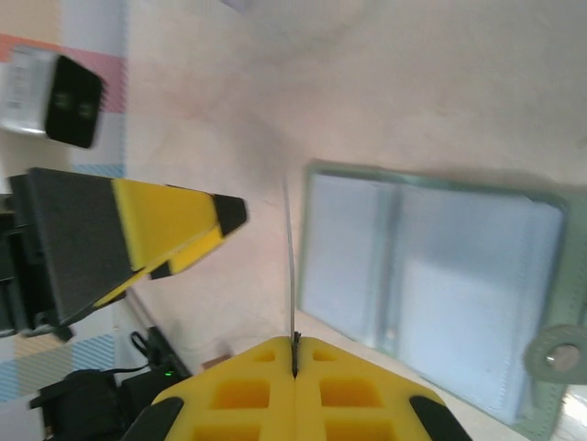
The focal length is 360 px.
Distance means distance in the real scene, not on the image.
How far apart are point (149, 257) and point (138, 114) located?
16.92 inches

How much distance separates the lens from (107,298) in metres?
0.137

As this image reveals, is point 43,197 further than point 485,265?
No

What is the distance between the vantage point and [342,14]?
212 mm

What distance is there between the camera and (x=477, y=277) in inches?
6.55

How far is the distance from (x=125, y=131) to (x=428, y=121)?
0.503m

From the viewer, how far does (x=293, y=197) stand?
0.261 meters

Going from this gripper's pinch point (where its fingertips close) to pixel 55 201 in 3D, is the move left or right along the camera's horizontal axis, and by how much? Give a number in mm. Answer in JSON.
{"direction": "left", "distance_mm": 86}

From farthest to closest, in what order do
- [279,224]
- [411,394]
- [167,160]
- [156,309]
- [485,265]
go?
[156,309]
[167,160]
[279,224]
[485,265]
[411,394]

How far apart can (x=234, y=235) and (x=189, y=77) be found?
175mm

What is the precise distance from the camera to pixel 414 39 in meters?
0.180

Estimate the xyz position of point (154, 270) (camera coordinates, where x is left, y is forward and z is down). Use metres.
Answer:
(0.083, 0.223, 0.030)

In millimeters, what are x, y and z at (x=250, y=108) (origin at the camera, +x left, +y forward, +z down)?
(31, 292, -92)

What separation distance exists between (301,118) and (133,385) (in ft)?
1.191

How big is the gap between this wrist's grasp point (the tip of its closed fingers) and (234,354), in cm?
28.0

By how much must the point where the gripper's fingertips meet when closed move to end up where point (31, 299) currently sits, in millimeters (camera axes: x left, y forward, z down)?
(103, 48, -5)

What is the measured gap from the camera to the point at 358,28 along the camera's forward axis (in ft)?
0.673

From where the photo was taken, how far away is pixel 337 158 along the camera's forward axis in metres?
0.226

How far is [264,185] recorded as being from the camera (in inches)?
11.30

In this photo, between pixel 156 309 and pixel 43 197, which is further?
pixel 156 309

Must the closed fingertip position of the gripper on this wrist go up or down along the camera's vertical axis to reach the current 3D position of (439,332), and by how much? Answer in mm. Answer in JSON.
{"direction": "down", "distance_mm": 21}

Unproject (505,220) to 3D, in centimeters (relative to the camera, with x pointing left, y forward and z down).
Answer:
(-9.4, 15.5, -0.1)

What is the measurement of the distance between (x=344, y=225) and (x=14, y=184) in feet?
0.548

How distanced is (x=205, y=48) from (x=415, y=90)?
0.773ft

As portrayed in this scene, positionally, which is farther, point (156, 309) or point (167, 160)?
point (156, 309)

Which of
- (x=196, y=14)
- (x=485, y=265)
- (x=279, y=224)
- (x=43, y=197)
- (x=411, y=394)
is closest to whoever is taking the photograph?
(x=411, y=394)

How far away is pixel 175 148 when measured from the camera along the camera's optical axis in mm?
414
